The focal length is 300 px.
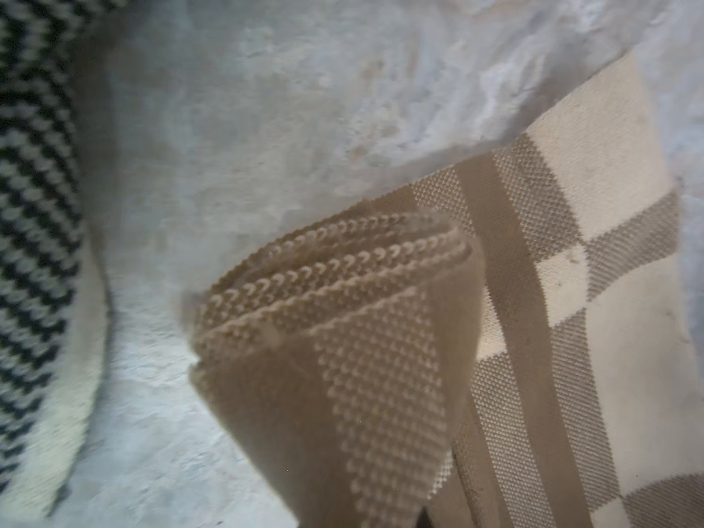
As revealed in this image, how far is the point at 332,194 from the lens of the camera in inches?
5.31

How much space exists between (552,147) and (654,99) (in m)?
0.065

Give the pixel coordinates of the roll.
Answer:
[344, 297]

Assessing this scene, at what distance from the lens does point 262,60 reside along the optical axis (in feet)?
0.418

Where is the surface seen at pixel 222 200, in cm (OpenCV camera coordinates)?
(-5.5, -2.5, 13.0)

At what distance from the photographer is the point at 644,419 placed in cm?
16.4

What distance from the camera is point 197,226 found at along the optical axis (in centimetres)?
13.0

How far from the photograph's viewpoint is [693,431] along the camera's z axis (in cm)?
16.7

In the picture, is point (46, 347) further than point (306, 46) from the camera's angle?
No

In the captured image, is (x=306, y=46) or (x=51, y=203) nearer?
(x=51, y=203)

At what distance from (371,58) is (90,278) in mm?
141

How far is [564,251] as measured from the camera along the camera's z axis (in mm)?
143

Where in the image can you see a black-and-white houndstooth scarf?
(10, 228)

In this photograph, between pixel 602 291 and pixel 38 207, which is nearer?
pixel 38 207

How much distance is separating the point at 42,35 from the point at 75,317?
0.273ft

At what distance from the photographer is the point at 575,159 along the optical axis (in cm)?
14.1

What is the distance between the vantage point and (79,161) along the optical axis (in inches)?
4.88

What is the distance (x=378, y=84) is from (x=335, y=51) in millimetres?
22

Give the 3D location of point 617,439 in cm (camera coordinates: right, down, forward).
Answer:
(15.8, 9.7, 16.3)
